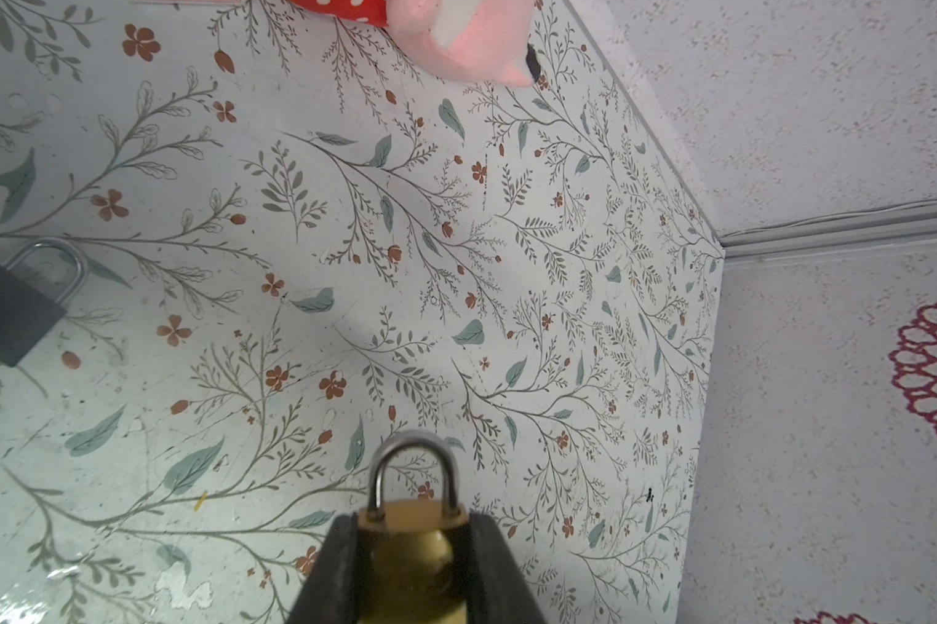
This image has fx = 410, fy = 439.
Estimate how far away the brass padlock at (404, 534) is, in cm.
8.2
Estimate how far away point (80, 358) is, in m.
0.188
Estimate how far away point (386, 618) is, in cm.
6.3
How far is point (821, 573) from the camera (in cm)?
47.0
